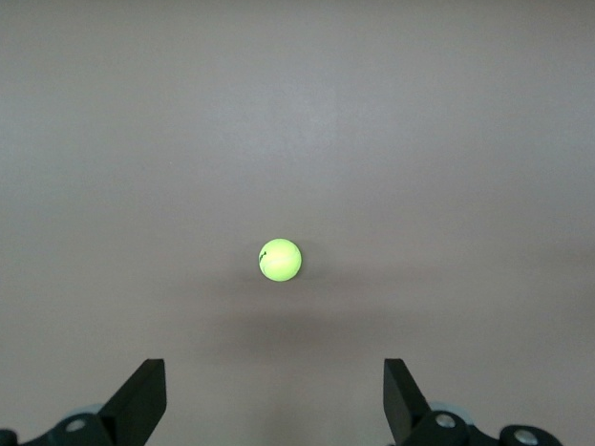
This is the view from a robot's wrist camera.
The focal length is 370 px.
Measured from the camera, the closer of the spot at (x=130, y=394) and the spot at (x=158, y=369) is the spot at (x=130, y=394).
Measured from the camera, the closer of the spot at (x=395, y=374) and the spot at (x=453, y=432) is the spot at (x=453, y=432).
The spot at (x=130, y=404) has a depth from the camera of 11.9 cm.
Seen from the camera, the spot at (x=451, y=417) lies at a depth of 10.4 cm.
The distance from the camera to the spot at (x=136, y=421) is 12.4 cm.
